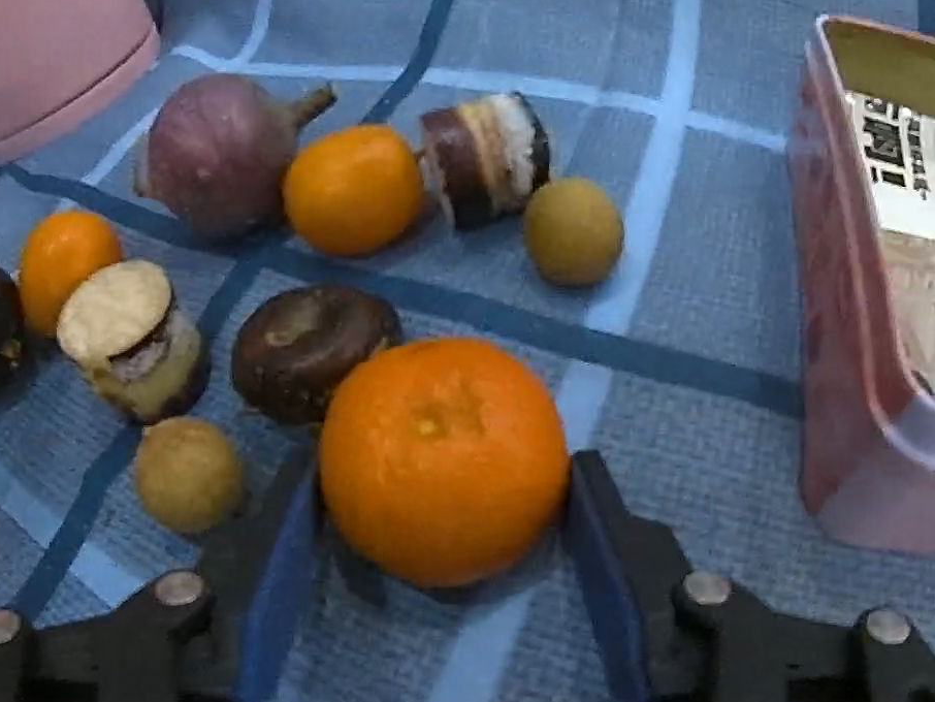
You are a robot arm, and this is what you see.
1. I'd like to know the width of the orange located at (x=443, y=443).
4.3 centimeters
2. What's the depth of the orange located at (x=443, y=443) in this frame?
10.0 centimeters
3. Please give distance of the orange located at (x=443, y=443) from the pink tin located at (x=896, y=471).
7.8 centimeters
